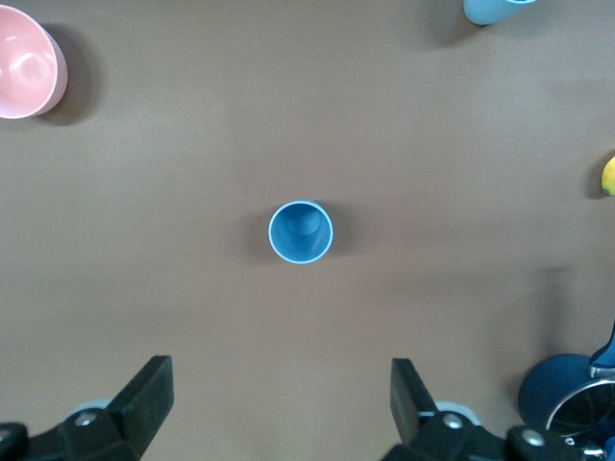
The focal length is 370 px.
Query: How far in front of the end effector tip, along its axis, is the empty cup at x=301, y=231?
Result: 39.9 centimetres.
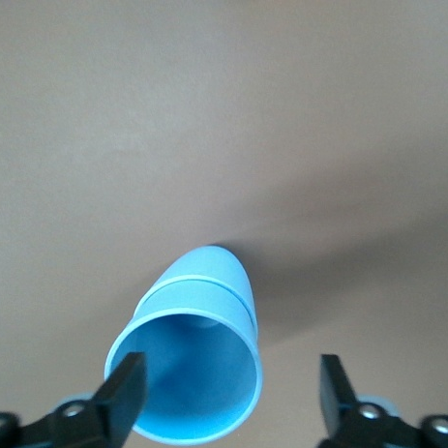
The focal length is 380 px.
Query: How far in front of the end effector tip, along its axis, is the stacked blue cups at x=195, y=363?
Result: 7.8 centimetres.
